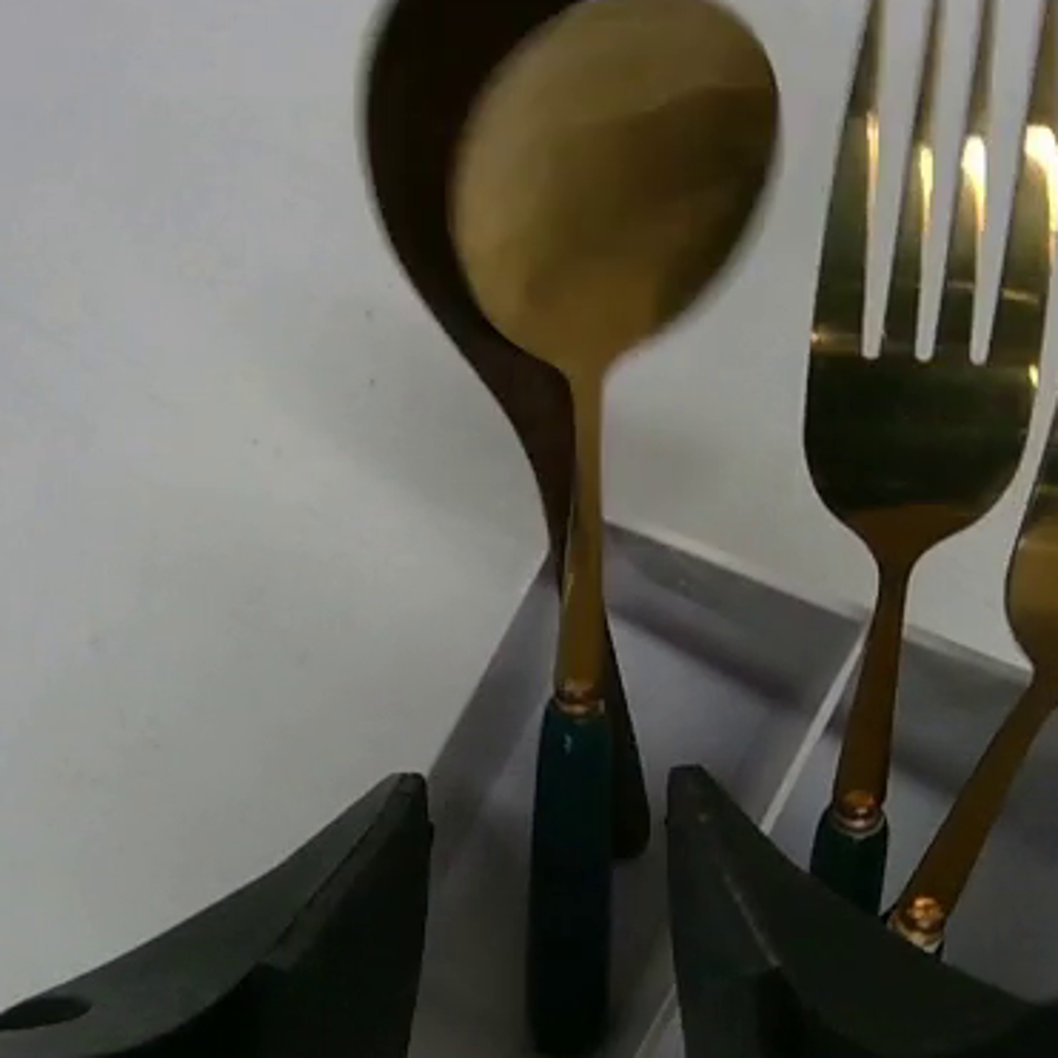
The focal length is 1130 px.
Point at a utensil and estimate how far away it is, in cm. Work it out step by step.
Position in the image: (913, 440)
Endpoints: (804, 431), (1019, 459)
Size in the image = sqrt((1019 - 804)^2 + (459 - 431)^2) = 217 px
True size: about 2.4 cm
Depth = focal length * true size / size in the image = 1130 * 2.4 / 217 = 12.5 cm
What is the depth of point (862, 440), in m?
0.128
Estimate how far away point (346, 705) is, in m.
0.245
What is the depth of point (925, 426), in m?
0.126
